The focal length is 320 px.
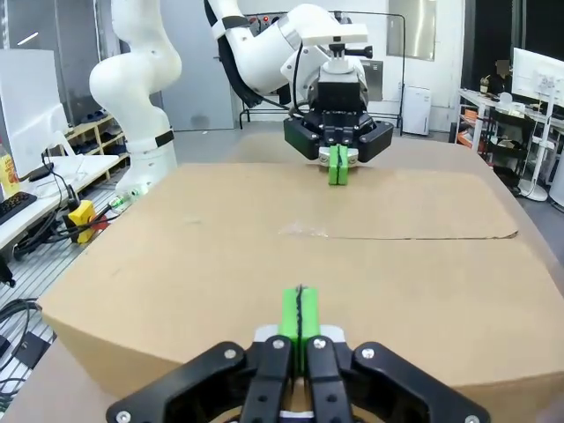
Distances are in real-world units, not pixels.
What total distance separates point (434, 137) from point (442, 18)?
152.6cm

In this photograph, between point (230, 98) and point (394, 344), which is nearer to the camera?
point (394, 344)

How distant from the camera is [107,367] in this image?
172mm

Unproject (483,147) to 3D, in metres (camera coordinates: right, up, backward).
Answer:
(1.770, 0.633, -2.324)

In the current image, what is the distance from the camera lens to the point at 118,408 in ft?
0.23

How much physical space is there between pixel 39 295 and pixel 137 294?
54.2 cm

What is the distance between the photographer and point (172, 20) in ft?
10.13

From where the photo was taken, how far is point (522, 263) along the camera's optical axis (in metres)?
0.18

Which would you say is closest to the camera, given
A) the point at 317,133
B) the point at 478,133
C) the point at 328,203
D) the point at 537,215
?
the point at 328,203

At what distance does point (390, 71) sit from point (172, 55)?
3458mm

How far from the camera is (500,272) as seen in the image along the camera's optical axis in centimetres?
17.2

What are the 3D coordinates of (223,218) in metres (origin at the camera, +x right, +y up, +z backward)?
(-0.048, 0.000, -0.250)

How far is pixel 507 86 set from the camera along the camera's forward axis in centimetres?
261.7

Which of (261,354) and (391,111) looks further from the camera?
(391,111)

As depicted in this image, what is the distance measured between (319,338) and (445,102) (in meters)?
4.20

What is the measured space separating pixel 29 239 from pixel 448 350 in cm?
87.1

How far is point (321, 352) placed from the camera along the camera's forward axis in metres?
0.10

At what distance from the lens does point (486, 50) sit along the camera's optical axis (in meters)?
2.83

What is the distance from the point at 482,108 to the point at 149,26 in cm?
264.7

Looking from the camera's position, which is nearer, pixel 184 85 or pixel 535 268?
pixel 535 268

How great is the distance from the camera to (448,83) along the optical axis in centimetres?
329.3

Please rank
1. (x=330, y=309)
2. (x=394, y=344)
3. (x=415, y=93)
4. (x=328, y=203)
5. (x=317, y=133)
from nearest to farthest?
(x=394, y=344) → (x=330, y=309) → (x=328, y=203) → (x=317, y=133) → (x=415, y=93)

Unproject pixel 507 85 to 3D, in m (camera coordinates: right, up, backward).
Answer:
(2.506, 1.489, -2.633)
